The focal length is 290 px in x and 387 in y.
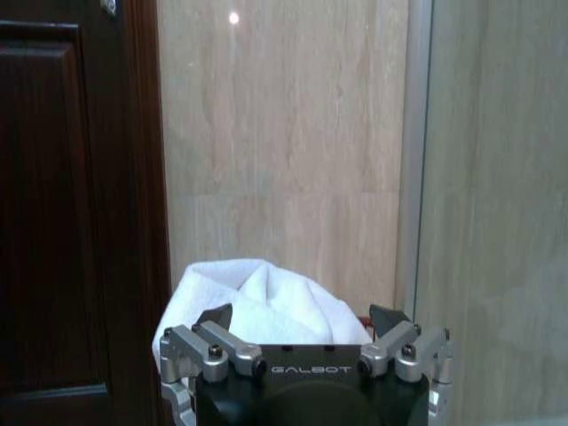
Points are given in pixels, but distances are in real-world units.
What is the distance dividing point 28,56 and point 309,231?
67.6 cm

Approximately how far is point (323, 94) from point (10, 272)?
797 millimetres

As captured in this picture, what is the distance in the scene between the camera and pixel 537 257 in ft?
2.458

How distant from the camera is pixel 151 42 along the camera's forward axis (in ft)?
1.741

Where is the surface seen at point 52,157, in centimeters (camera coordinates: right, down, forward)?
(-54.1, -10.0, 64.8)

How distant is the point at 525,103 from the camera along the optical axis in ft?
2.271

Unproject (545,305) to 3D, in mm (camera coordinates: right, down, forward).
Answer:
(686, 180, 760)

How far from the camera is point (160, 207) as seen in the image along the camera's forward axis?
0.573m

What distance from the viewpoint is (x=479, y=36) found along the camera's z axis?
2.147ft

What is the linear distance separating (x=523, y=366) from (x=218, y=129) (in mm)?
911

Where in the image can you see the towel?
(258, 306)

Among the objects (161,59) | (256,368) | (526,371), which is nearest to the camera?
(256,368)

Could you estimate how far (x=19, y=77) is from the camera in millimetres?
620

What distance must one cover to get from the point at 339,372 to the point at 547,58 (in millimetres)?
876

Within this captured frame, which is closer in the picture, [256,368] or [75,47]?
[256,368]

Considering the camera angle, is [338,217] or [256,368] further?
[338,217]

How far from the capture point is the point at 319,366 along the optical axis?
0.136 metres

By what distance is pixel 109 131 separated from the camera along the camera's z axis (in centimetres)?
65.6
